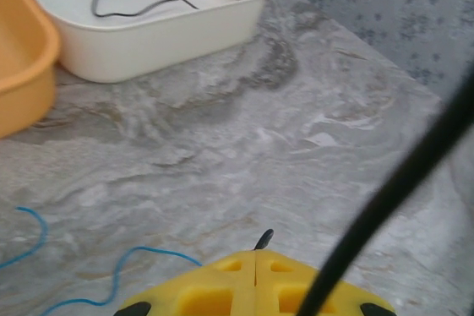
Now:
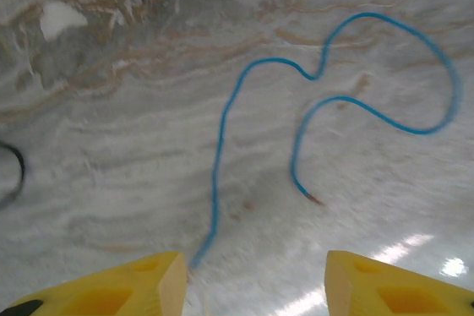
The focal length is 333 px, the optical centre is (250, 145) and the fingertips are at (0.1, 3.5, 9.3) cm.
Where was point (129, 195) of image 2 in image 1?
out of view
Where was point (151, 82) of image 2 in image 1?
out of view
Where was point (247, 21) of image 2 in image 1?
[53, 273]
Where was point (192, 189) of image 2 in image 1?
out of view
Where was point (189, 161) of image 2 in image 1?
out of view
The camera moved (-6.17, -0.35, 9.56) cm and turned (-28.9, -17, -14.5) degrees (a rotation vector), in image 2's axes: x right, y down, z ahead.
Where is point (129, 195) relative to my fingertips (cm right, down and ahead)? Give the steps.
Same point in image 1: out of view, so can't triangulate
Depth by eye ~ 15.5 cm
Right of the camera = (x - centre x) * depth / focal length = (129 - 250) * 15.5 / 333 = -5.6 cm
Down from the camera = (y - centre y) * depth / focal length = (195 - 145) * 15.5 / 333 = 2.3 cm
Offset = (right, down, depth) - fingertips = (-5.6, 2.3, 15.5) - (0.1, 3.5, 9.3) = (-5.7, -1.2, 6.2) cm
Between the fingers? no
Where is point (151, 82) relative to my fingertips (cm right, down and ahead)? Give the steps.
Same point in image 1: out of view, so can't triangulate
Depth by eye ~ 15.9 cm
Right of the camera = (x - centre x) * depth / focal length = (151 - 250) * 15.9 / 333 = -4.7 cm
Down from the camera = (y - centre y) * depth / focal length = (82 - 145) * 15.9 / 333 = -3.0 cm
Offset = (right, down, depth) - fingertips = (-4.7, -3.0, 15.9) - (0.1, 3.5, 9.3) = (-4.8, -6.5, 6.6) cm
Between the fingers? no
